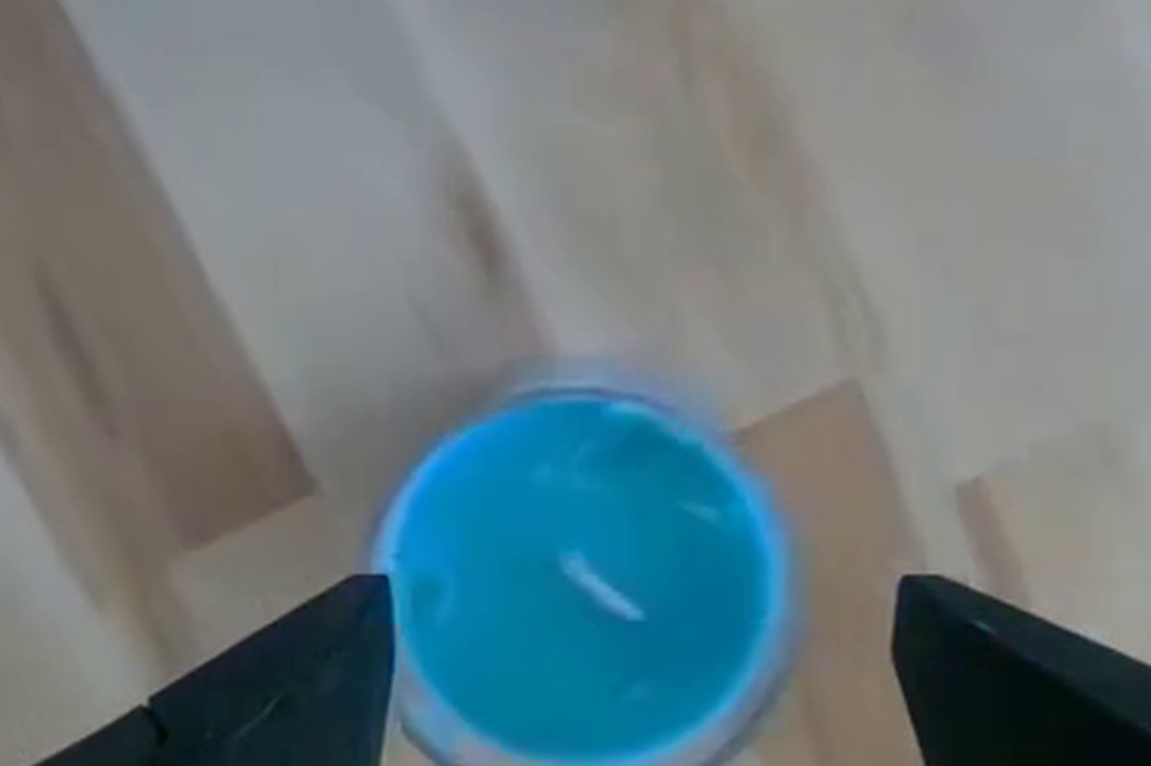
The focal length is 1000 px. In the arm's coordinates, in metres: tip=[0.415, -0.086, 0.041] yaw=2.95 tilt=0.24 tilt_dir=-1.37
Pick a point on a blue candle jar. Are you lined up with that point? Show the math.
Blue candle jar: at (581, 551)
Spot straight below the gripper: (664, 579)
Offset right in the image ≈ -0.010 m
Offset up in the image ≈ 0.003 m
Image right, in the arm's axes = (cos(yaw), sin(yaw)) = (cos(2.95), sin(2.95)) = (-0.982, 0.190)
Image up, in the arm's axes = (-sin(yaw), cos(yaw)) = (-0.190, -0.982)
Move = offset right × image right + offset up × image up = -0.010 × (-0.982, 0.190) + 0.003 × (-0.190, -0.982) = (0.009, -0.005) m
New position = tip + move = (0.415, -0.086) + (0.009, -0.005) = (0.424, -0.091) m
Distance to move = √(0.009² + (-0.005)²) = 0.010 m
Lined up (within 0.02 m)? 0.010 < 0.02, so yes
